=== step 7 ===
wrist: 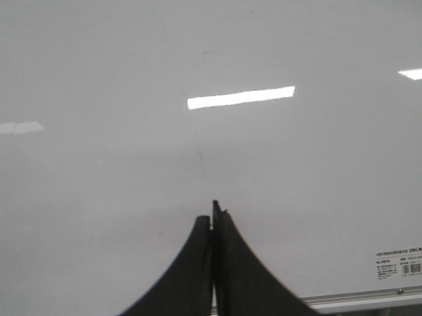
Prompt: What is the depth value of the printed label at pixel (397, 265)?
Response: ~12.3in

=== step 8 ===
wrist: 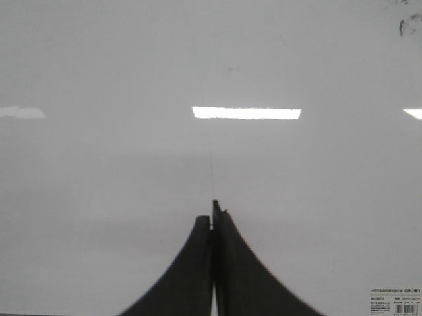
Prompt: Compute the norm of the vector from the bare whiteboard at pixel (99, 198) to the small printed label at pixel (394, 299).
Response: ~11.8in

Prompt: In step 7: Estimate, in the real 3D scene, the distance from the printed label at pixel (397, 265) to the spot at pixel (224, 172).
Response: ~7.4in

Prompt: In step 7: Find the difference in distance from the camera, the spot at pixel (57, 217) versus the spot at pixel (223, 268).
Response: ~9.5in

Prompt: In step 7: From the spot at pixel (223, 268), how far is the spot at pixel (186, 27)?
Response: ~10.4in

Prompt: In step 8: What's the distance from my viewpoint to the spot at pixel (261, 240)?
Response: ~12.4in

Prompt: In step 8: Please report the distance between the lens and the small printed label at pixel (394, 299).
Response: ~12.4in

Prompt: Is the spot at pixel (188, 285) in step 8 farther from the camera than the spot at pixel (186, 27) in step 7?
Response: no

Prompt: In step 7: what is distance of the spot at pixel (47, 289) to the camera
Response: ~13.0in

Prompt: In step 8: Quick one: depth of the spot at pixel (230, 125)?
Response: ~12.2in

